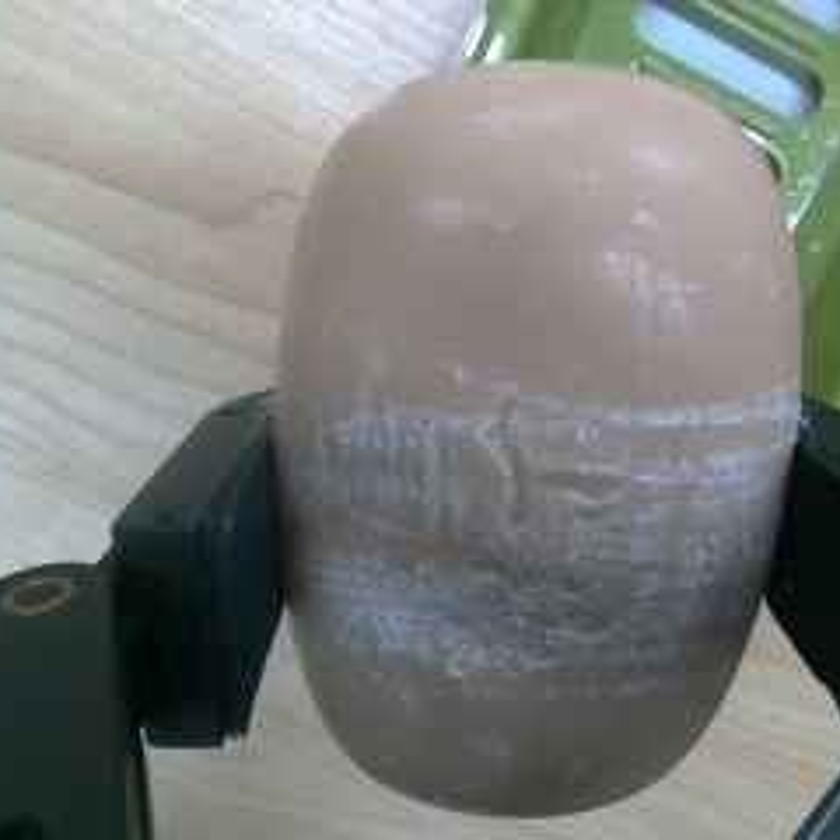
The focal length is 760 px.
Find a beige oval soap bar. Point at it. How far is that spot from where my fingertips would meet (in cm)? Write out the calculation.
Where the fingertips would meet: pixel (534, 463), depth ≈ 11.2 cm
Beige oval soap bar: pixel (540, 393), depth ≈ 6.8 cm
Ahead = object depth − fingertip depth = 6.8 − 11.2 = -4.4 cm
Right of the fingertips ≈ -0.3 cm
Down from the fingertips ≈ -0.9 cm
Total distance = √(ahead² + right² + down²) = √((-4.4)² + (-0.3)² + (-0.9)²) = 4.5 cm
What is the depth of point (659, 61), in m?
0.15
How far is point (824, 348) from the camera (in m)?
0.16
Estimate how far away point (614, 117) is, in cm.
6.6
